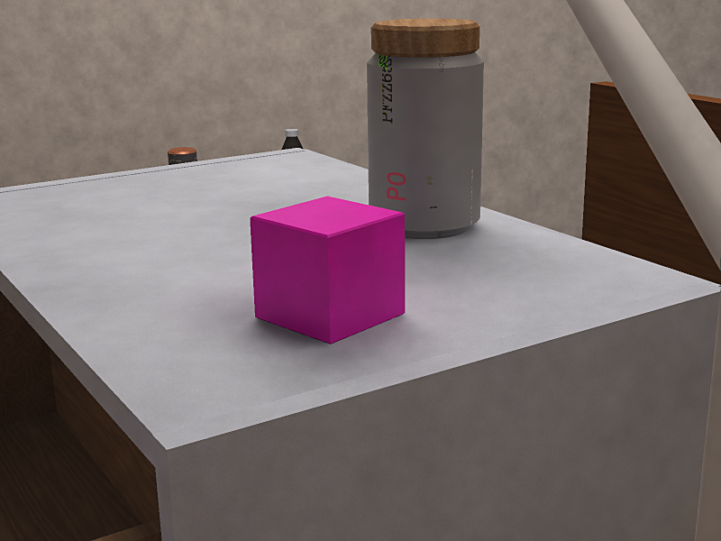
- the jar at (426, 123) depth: 501mm
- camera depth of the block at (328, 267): 380mm
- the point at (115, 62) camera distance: 2944mm
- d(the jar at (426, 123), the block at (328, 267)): 149mm
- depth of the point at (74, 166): 3015mm
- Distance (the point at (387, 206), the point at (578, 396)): 161mm
